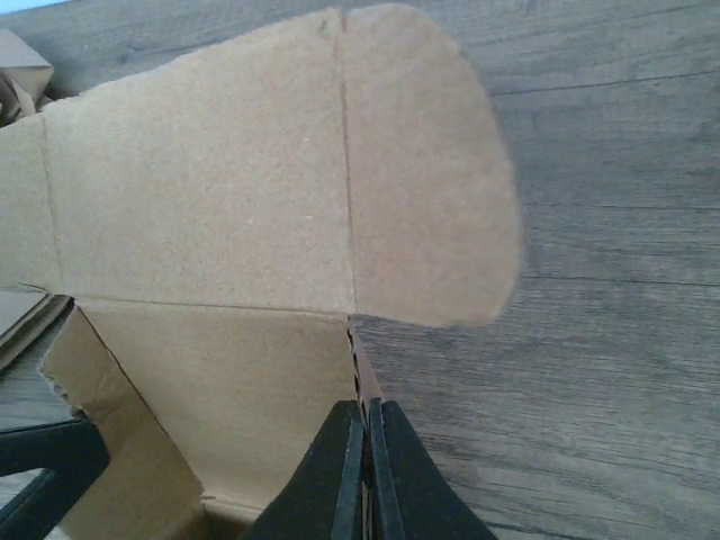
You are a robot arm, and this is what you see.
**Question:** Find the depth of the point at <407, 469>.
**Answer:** Estimated at 6.5 centimetres.

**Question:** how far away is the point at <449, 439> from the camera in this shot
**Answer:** 19.9 centimetres.

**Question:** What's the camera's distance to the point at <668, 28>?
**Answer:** It's 25.1 centimetres away.

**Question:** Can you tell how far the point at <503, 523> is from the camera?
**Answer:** The depth is 18.2 centimetres.

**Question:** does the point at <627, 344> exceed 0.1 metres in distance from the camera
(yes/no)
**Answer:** Yes

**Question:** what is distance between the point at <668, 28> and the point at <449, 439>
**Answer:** roughly 26.2 centimetres

